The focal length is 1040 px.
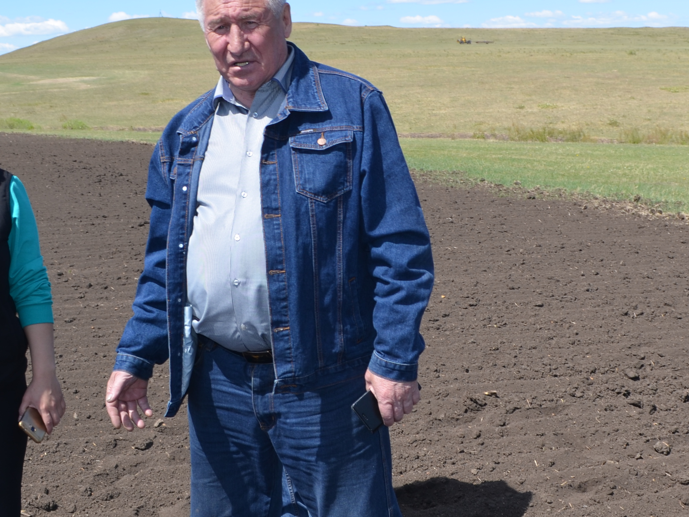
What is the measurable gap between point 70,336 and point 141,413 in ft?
15.2

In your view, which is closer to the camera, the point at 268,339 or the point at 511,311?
the point at 268,339

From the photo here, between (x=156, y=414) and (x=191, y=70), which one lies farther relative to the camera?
(x=191, y=70)

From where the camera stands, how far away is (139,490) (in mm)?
5032

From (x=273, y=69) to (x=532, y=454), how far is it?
3.03 m

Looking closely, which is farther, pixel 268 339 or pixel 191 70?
pixel 191 70

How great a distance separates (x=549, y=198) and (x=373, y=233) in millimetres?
12632

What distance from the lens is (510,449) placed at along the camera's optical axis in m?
5.38

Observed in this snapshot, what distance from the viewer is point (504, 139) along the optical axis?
33788 millimetres

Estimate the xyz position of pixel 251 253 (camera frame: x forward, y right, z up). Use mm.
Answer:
(2878, -251, 16)

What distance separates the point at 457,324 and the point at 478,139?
26.1 metres

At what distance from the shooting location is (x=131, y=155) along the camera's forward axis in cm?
2164

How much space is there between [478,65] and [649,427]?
7040 centimetres

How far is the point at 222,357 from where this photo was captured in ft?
10.1

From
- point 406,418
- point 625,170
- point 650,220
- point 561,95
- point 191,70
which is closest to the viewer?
point 406,418

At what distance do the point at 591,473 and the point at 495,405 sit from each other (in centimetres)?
113

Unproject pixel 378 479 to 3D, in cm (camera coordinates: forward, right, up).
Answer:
(300, 10, -63)

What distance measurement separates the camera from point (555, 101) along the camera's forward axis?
166 ft

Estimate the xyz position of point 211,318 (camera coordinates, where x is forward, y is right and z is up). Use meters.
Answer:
(2.97, -0.37, -0.17)

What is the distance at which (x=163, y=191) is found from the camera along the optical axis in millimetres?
3184

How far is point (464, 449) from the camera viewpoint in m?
5.41

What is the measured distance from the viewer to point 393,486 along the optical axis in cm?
394

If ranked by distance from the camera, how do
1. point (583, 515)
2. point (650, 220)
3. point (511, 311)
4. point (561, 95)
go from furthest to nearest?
point (561, 95) → point (650, 220) → point (511, 311) → point (583, 515)
